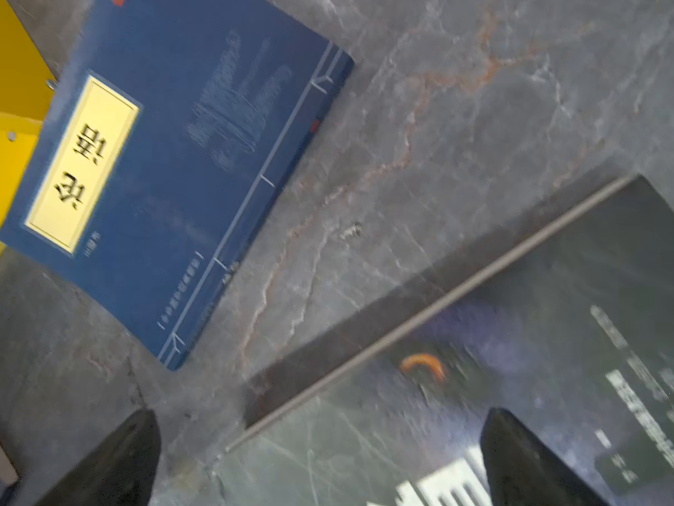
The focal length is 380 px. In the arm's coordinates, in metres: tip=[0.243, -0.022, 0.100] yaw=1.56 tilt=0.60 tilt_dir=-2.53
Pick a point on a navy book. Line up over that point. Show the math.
Navy book: at (198, 88)
Spot straight below the gripper: (376, 346)
Error right in the image ≈ -0.095 m
Error up in the image ≈ 0.114 m
Image right, in the arm's axes = (cos(yaw), sin(yaw)) = (cos(1.56), sin(1.56)) = (0.011, 1.000)
Image up, in the arm's axes = (-sin(yaw), cos(yaw)) = (-1.000, 0.011)
Move = error right × image right + error up × image up = -0.095 × (0.011, 1.000) + 0.114 × (-1.000, 0.011) = (-0.115, -0.094) m
Goal = tip + move = (0.243, -0.022) + (-0.115, -0.094) = (0.128, -0.116) m
Distance to move = √((-0.115)² + (-0.094)²) = 0.149 m
Lined up before the move (within 0.02 m)? 0.149 ≥ 0.02, so no
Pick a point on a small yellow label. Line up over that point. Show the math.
Small yellow label: at (105, 113)
Spot straight below the gripper: (376, 346)
Error right in the image ≈ -0.150 m
Error up in the image ≈ 0.105 m
Image right, in the arm's axes = (cos(yaw), sin(yaw)) = (cos(1.56), sin(1.56)) = (0.011, 1.000)
Image up, in the arm's axes = (-sin(yaw), cos(yaw)) = (-1.000, 0.011)
Move = error right × image right + error up × image up = -0.150 × (0.011, 1.000) + 0.105 × (-1.000, 0.011) = (-0.107, -0.149) m
Goal = tip + move = (0.243, -0.022) + (-0.107, -0.149) = (0.136, -0.171) m
Distance to move = √((-0.107)² + (-0.149)²) = 0.183 m
Lined up before the move (within 0.02 m)? 0.183 ≥ 0.02, so no
